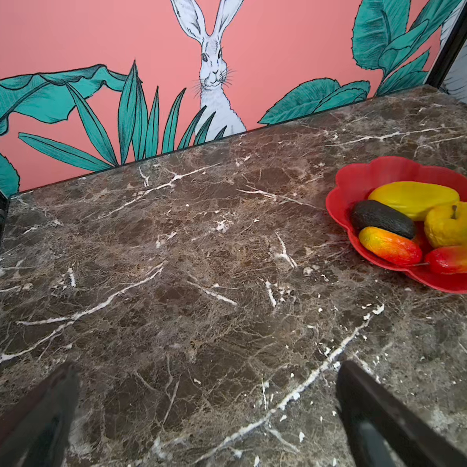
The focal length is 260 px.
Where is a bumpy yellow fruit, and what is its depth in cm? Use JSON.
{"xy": [453, 226], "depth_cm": 36.4}
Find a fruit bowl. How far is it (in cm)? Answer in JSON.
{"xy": [359, 177], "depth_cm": 48.5}
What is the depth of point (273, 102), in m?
0.66
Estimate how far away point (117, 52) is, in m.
0.49
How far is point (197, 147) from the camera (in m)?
0.63
